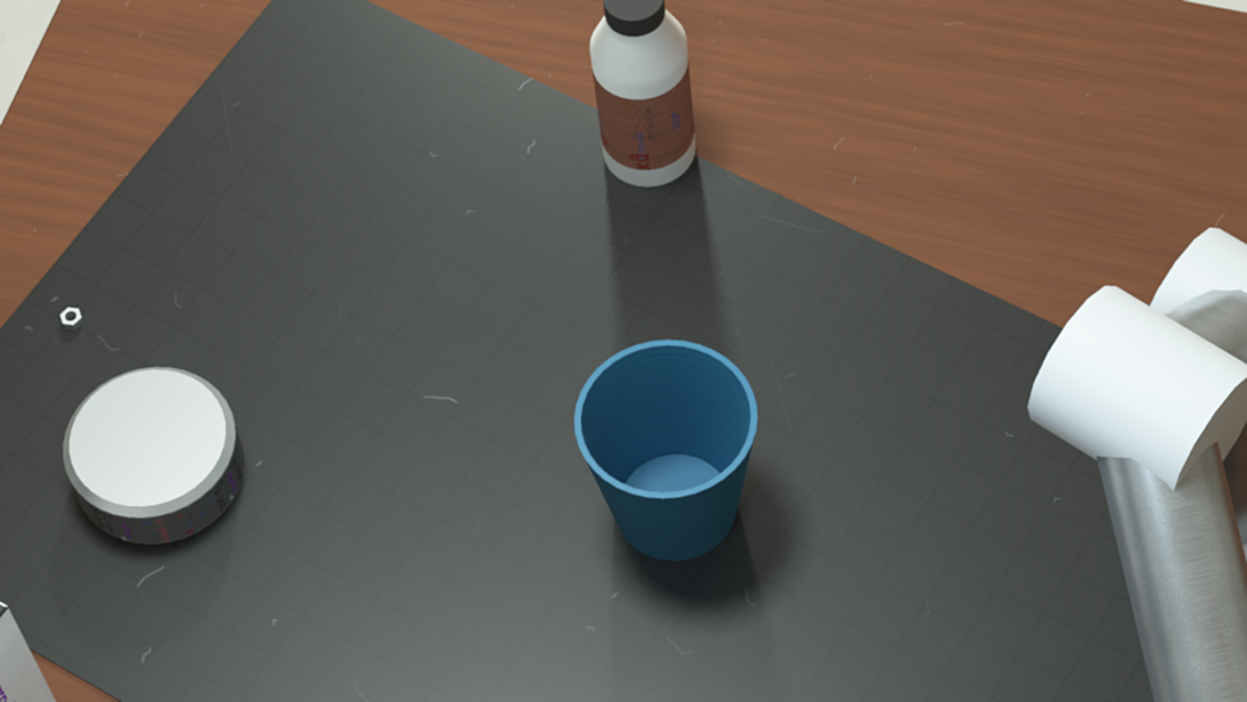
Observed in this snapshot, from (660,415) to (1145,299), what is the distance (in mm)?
258

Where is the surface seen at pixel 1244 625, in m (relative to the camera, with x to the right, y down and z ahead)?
(0.244, 0.108, 1.254)

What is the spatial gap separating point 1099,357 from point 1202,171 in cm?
40.8

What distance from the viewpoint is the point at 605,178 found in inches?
65.41

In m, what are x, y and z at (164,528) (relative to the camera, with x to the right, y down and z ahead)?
(-0.223, 0.086, 1.549)

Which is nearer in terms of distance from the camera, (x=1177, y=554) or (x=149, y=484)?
(x=1177, y=554)

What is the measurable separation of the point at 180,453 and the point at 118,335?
107mm

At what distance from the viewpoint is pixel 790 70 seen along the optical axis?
1.692 m

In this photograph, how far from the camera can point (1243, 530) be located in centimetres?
147.2

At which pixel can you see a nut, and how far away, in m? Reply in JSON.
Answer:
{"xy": [69, 314], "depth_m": 1.637}

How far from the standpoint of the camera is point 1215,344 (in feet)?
4.237

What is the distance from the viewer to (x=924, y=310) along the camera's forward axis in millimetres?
1606

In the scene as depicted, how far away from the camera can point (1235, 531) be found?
4.151ft

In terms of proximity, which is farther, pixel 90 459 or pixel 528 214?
pixel 528 214

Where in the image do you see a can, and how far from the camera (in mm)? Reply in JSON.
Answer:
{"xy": [154, 455], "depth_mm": 1551}

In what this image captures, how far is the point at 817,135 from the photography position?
1.668 meters

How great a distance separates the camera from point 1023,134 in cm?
166.0

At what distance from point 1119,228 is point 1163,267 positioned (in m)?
0.032

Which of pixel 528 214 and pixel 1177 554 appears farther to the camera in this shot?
pixel 528 214
